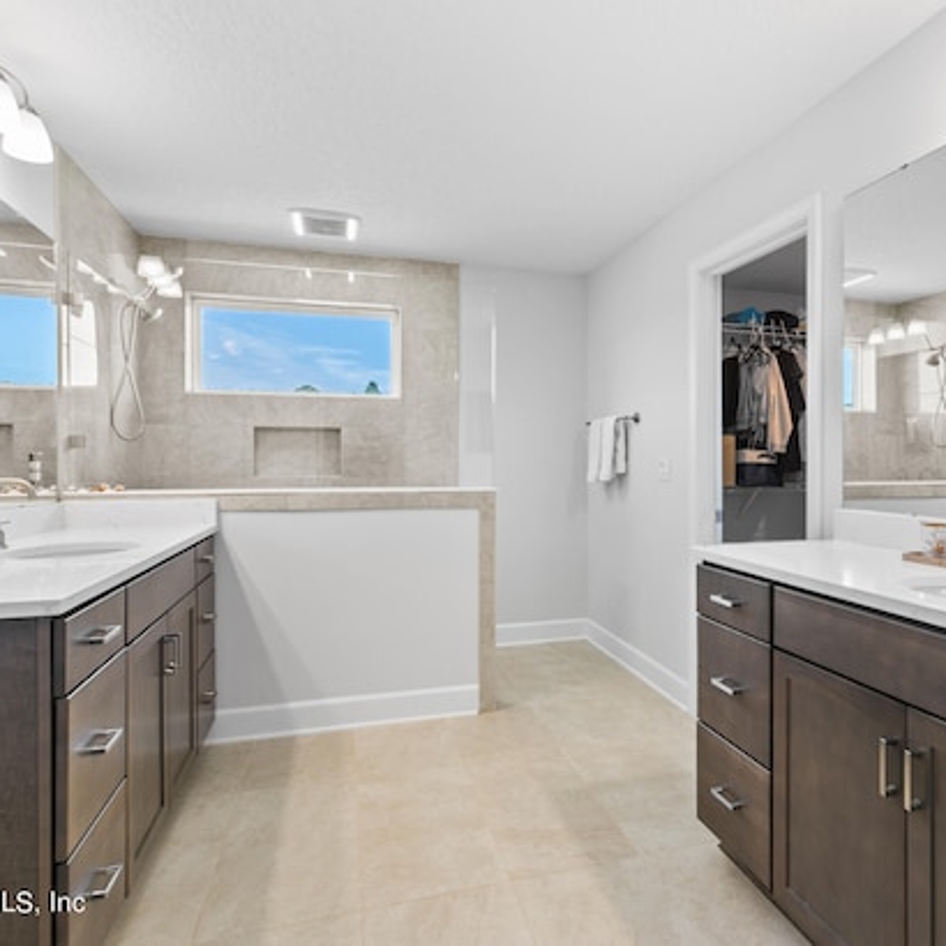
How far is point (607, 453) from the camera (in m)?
3.898
